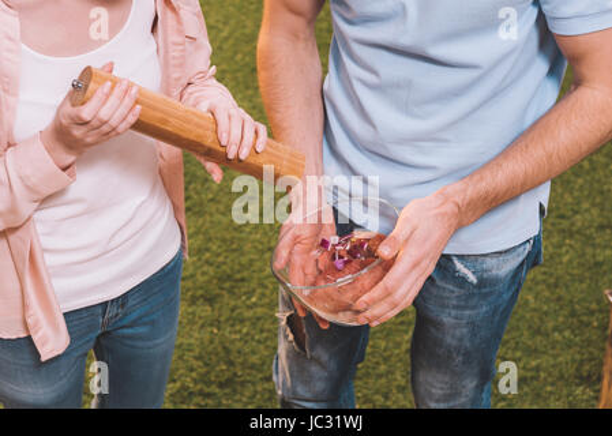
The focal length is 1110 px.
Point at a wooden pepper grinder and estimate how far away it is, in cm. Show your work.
Location: (191, 130)
Edges: (74, 81), (300, 176)
Span in pixels = √((300 − 74)² + (176 − 81)²) = 245 px
Physical span ≈ 34.0 cm
Distance = focal length × physical span / span in pixels = 1110 × 34.0 / 245 = 154.0 cm
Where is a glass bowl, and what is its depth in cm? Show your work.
Location: (335, 281)
Edges: (308, 308), (383, 199)
Span in pixels = √((383 − 308)² + (308 − 199)²) = 132 px
Physical span ≈ 20.1 cm
Distance = focal length × physical span / span in pixels = 1110 × 20.1 / 132 = 169.0 cm
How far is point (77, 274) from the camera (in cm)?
175.6
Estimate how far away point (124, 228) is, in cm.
177.1
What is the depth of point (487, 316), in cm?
191.3
